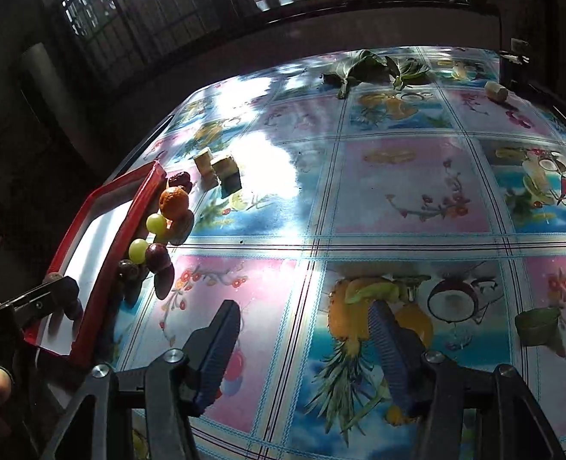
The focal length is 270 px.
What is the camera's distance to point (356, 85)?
1.258 ft

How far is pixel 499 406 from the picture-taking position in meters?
0.041

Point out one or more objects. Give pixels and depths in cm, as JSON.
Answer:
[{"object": "tray", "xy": [104, 274], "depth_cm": 23.2}, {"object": "pale chunk", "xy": [496, 92], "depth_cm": 23.7}]

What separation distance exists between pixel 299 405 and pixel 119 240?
252mm

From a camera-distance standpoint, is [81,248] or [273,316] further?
[81,248]

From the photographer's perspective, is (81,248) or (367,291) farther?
(81,248)

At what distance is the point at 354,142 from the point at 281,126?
0.392 ft

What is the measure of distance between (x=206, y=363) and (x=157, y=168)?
345mm

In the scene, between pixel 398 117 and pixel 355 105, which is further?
pixel 355 105

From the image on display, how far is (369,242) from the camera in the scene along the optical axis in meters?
0.183

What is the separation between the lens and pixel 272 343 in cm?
15.8

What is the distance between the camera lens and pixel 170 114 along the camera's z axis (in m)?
0.635

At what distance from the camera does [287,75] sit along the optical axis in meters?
0.496

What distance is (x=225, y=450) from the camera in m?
0.116

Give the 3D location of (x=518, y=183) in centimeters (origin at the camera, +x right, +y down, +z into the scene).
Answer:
(20.8, -4.4, 16.2)

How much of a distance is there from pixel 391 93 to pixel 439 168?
0.194 meters

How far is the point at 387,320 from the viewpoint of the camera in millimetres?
92

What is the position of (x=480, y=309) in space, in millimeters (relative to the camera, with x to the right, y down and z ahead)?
(119, 47, 122)
